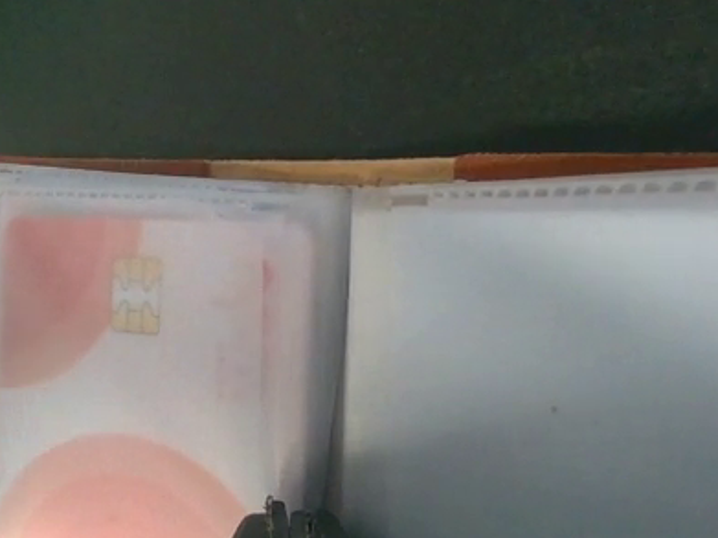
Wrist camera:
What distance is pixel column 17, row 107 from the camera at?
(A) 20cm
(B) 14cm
(B) 14cm
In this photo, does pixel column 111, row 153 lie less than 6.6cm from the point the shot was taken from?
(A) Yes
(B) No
(B) No
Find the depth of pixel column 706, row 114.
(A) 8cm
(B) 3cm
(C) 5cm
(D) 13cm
(A) 8cm
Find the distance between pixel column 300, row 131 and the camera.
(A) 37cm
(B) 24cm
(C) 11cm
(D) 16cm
(C) 11cm
